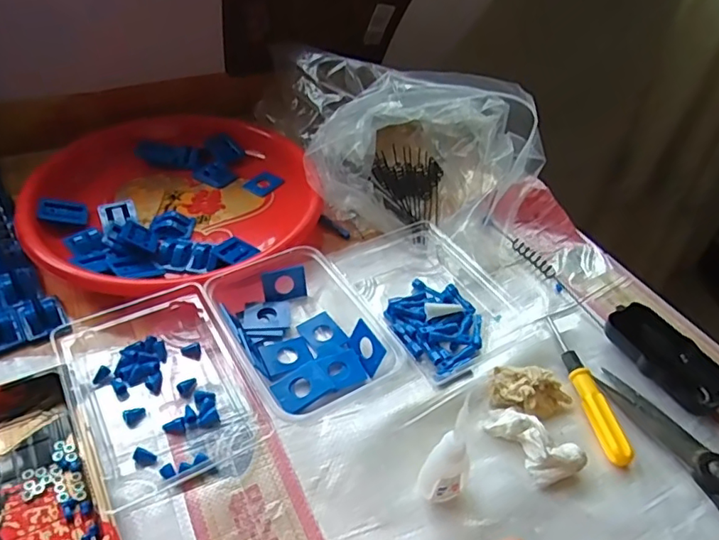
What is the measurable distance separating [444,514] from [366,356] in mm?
139

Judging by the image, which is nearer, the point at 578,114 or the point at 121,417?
the point at 121,417

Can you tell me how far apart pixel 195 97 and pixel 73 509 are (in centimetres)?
57.9

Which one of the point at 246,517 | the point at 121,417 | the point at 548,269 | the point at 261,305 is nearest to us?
the point at 246,517

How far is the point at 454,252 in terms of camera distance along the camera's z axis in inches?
21.29

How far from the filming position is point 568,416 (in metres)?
0.44

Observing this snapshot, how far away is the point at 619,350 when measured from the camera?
488 mm

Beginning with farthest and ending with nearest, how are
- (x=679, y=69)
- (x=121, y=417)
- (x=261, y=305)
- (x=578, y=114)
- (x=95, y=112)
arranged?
(x=578, y=114) → (x=679, y=69) → (x=95, y=112) → (x=261, y=305) → (x=121, y=417)

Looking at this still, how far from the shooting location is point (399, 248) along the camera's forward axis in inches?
22.82

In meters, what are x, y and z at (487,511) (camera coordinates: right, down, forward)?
(0.089, 0.169, 0.381)

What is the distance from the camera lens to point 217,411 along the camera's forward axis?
42.2 cm

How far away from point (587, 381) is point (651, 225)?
127.2cm

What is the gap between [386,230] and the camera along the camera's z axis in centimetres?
59.7

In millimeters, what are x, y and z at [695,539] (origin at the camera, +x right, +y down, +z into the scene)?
(232, 186, 376)

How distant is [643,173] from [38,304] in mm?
1438

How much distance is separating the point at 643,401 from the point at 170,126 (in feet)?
1.97

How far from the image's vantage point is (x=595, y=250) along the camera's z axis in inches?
23.77

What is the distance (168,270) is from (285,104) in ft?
0.95

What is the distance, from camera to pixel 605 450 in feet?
1.36

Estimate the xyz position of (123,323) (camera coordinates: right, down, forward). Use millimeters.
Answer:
(-213, 48, 490)

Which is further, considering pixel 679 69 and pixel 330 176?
pixel 679 69

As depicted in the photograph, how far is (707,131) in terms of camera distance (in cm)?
134.9

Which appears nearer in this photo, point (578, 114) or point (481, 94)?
point (481, 94)
